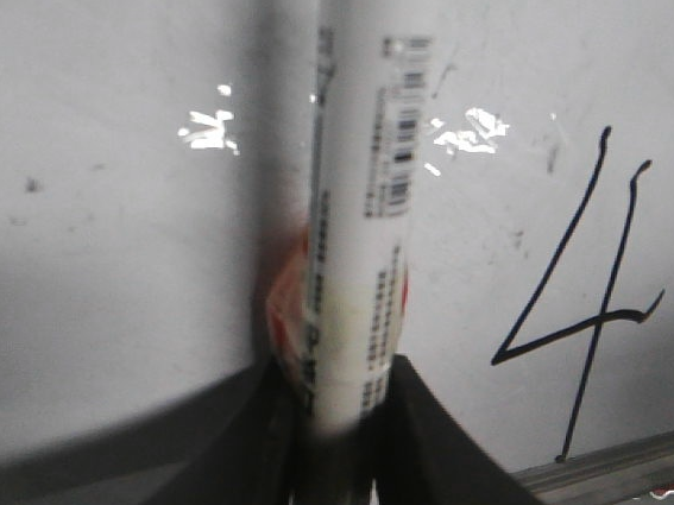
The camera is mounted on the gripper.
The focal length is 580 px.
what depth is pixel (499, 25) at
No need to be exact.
0.12 metres
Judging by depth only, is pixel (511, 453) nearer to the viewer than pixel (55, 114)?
no
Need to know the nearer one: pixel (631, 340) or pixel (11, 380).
pixel (11, 380)
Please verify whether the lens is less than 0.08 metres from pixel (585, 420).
no
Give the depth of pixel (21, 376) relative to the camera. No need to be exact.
0.10 metres
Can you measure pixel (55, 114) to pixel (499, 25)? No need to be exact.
0.08 metres
